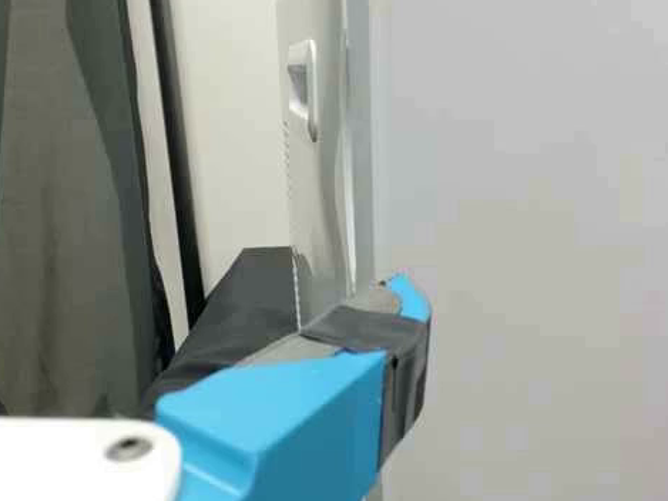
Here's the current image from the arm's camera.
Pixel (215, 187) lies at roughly 108.9 centimeters from the camera.
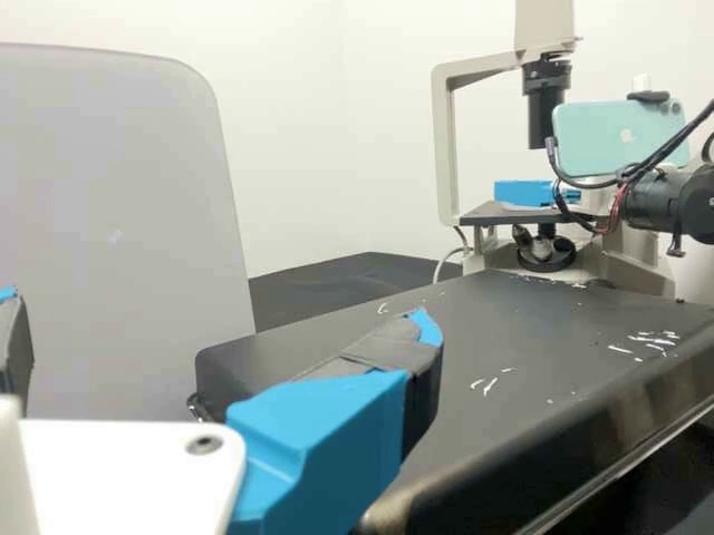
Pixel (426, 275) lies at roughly 104.3 centimeters from the camera.
